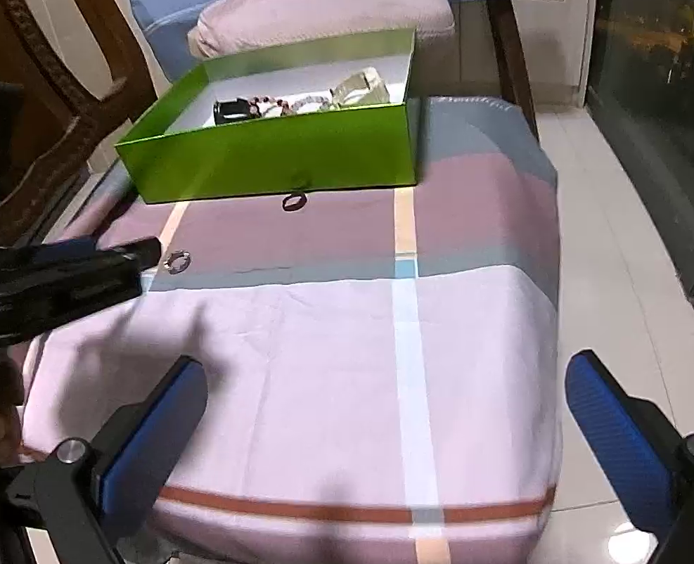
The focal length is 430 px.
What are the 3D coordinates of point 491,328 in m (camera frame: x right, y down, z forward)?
(0.082, 0.028, 0.237)

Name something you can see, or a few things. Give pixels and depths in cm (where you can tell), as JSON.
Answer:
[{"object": "striped cloth", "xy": [339, 340], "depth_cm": 25.5}, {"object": "bracelet", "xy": [178, 260]}, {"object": "ring", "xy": [294, 201]}]

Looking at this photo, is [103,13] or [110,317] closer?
[110,317]

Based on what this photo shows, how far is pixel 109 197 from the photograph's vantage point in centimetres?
37.7

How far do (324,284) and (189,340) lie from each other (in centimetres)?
9.9

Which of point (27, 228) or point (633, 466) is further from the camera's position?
point (27, 228)

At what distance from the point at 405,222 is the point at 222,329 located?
148 millimetres

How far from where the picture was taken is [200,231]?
13.82 inches

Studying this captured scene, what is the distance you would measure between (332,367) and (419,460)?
0.074m

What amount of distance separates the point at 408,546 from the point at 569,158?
1089mm

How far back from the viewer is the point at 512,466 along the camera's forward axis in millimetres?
187

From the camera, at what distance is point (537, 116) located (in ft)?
3.740

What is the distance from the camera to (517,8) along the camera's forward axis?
3.106 feet

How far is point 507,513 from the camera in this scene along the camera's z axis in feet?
0.563

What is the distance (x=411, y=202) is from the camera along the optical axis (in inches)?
12.62

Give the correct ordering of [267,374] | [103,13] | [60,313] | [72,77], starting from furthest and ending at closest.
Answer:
1. [103,13]
2. [72,77]
3. [267,374]
4. [60,313]

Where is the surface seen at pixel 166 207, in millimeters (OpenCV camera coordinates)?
(-174, -68, 386)

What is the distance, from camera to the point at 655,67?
0.715 metres
